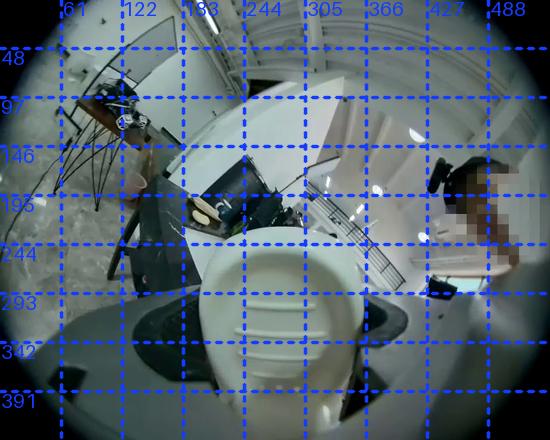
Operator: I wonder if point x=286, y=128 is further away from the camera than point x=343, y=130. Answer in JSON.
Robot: {"value": false}
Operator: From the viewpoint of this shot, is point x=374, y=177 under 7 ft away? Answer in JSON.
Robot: {"value": false}
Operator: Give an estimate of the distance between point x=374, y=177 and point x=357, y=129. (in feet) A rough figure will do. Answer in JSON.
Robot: {"value_ft": 9}
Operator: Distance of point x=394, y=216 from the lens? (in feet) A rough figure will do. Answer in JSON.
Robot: {"value_ft": 18}
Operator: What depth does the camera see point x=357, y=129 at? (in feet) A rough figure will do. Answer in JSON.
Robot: {"value_ft": 15}
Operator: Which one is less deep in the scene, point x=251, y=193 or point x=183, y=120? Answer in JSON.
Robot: {"value": "point x=251, y=193"}
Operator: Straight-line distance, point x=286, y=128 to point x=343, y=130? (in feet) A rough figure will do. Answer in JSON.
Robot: {"value_ft": 20}
